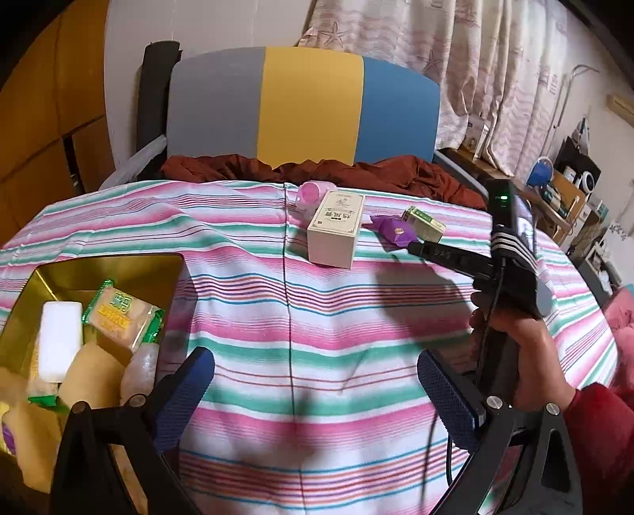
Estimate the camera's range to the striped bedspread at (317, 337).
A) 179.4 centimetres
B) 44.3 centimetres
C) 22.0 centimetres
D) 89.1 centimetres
C) 22.0 centimetres
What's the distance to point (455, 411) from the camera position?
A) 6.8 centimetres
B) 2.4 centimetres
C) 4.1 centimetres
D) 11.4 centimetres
A) 6.8 centimetres
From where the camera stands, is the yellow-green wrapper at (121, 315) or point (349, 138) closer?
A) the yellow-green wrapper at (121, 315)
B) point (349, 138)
A) the yellow-green wrapper at (121, 315)
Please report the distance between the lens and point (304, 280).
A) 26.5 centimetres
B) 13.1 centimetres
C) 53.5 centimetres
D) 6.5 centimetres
A) 26.5 centimetres
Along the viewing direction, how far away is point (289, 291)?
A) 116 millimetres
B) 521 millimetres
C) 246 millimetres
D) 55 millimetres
C) 246 millimetres
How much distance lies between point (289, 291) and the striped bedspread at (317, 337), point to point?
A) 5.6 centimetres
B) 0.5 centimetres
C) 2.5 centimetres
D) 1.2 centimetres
A) 5.6 centimetres
